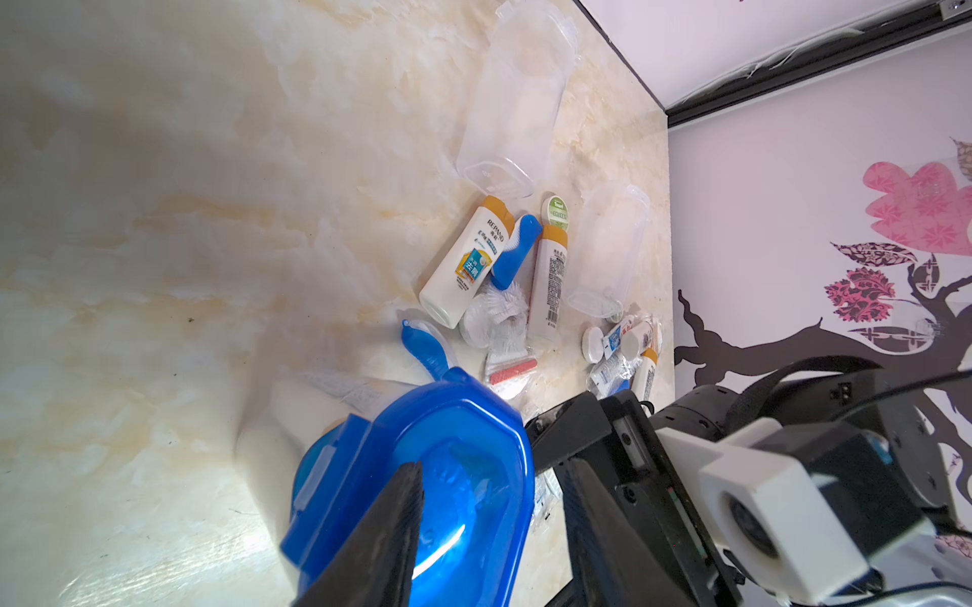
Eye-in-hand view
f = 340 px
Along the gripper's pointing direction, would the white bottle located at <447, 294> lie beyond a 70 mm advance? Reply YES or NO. YES.
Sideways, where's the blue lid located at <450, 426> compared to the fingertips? Left by 13 mm.
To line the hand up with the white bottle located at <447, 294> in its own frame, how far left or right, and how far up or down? Left by 33 mm and down by 34 mm.
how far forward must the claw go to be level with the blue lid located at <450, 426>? 20 mm.
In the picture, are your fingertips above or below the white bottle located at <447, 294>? Below.
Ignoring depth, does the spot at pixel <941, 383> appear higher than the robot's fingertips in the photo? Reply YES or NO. YES.
